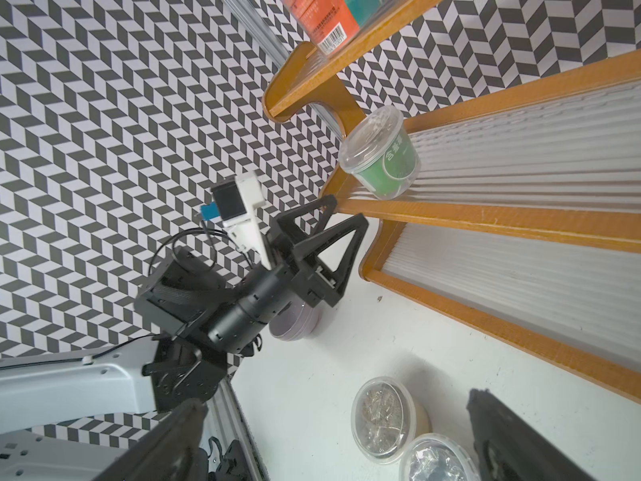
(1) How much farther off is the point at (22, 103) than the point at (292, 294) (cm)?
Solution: Approximately 19.5 centimeters.
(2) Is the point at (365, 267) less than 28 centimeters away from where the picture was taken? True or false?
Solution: false
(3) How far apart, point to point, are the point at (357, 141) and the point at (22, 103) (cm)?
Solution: It comes to 59.6 centimeters.
